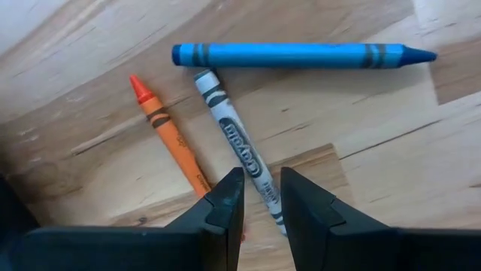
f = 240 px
Operator: In the image from the wrist camera, what shift lines the gripper up on the blue crayon at (300, 55), in inches? Use a full sentence.
Robot: Centering the claw on the blue crayon at (300, 55) means moving it 0.4 in to the right and 2.1 in up.
Operator: Which way should I jog the tool to line it up with the grey crayon at (239, 144), left or right? Use a full sentence.
Robot: In the photo, the grey crayon at (239, 144) is found to the left of the gripper.
Operator: What is the distance that the fingertips are from the orange crayon at (168, 135), in inches? Use a full sentence.
Robot: Measured at the fingertips, my distance to the orange crayon at (168, 135) is 1.9 in.
Operator: In image space from the wrist cam, does the gripper go up or down toward the grey crayon at (239, 144)? Use a full sentence.
Robot: In the camera picture, the jaws need to travel toward the grey crayon at (239, 144) by going up.
